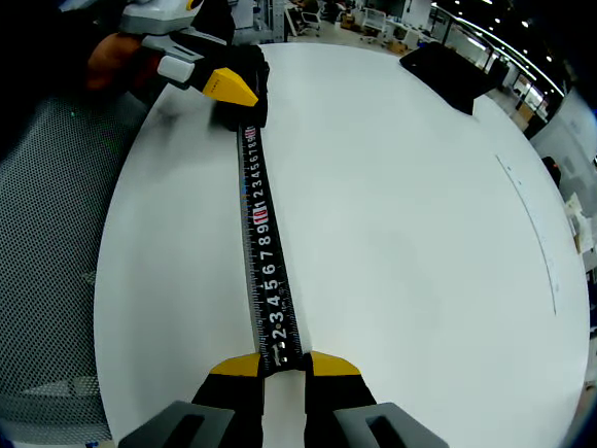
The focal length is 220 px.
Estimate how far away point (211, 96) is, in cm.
15.8
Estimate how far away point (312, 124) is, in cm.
21.3
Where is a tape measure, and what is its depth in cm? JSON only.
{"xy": [268, 286], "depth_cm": 12.5}
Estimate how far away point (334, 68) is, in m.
0.29
